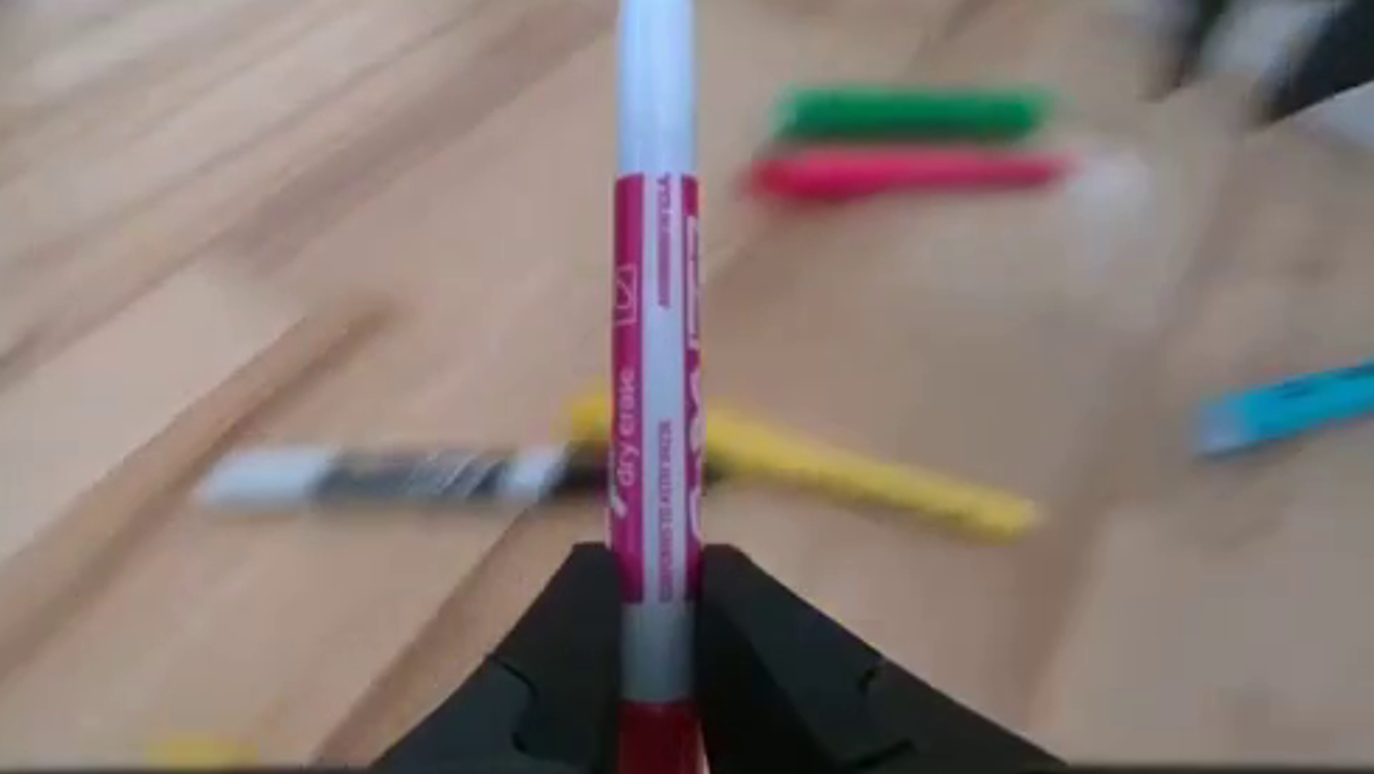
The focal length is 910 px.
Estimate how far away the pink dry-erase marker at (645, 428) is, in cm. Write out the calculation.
Real size: about 1.0 cm
Opposite edges: (612, 428), (702, 429)
Apparent size = sqrt((702 - 612)^2 + (429 - 428)^2) = 90 px
Distance from the camera = focal length * real size / apparent size = 910 * 1.0 / 90 = 10.1 cm
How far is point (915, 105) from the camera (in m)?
0.360
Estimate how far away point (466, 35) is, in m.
0.357
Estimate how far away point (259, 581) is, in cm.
22.5
